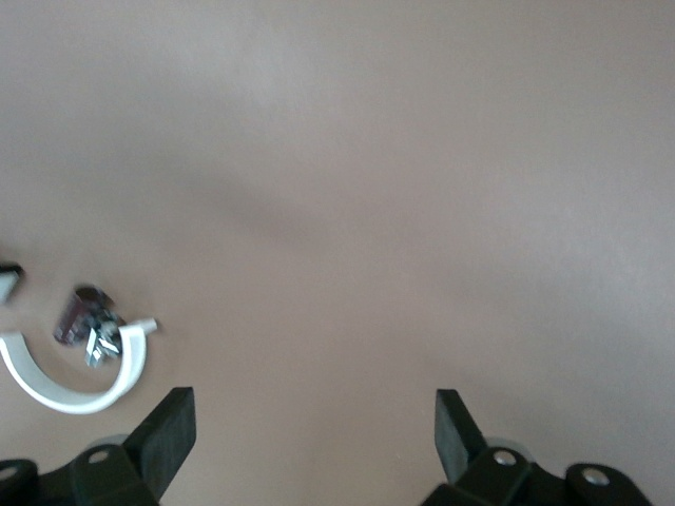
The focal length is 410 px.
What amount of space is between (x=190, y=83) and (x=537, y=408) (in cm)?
44.9

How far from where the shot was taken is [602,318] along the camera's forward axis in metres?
0.363

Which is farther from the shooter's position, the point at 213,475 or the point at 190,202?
the point at 213,475

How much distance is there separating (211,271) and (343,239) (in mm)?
138

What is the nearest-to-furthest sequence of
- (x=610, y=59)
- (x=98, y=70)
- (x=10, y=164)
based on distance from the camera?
(x=610, y=59) → (x=98, y=70) → (x=10, y=164)

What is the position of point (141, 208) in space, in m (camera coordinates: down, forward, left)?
(-0.050, 0.410, 0.200)

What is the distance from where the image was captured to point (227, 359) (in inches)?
16.81

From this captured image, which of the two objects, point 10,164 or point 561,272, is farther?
point 10,164

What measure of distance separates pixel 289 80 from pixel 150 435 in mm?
326

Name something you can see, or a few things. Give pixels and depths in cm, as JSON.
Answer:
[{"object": "white curved strip", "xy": [71, 403], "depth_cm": 44.6}]

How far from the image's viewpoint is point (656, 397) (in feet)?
1.212

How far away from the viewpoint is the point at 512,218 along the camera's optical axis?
0.359 metres

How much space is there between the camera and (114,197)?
412mm

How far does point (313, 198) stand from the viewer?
38.2cm

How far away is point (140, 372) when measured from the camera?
1.456 feet

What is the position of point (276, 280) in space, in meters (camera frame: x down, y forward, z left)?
(0.023, 0.402, 0.063)

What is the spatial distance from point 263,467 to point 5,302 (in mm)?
343

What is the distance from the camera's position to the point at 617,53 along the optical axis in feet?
1.061
